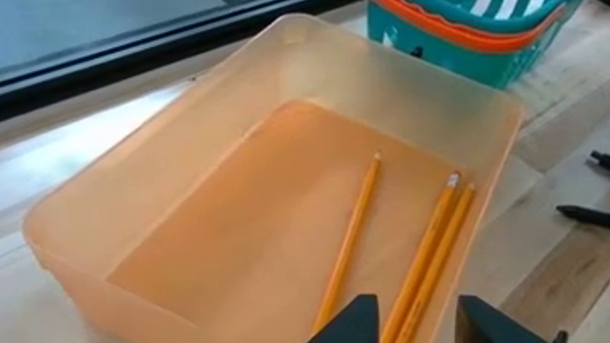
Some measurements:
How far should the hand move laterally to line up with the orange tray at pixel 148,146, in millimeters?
Left 137 millimeters
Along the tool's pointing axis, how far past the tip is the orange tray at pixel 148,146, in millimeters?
190 millimeters
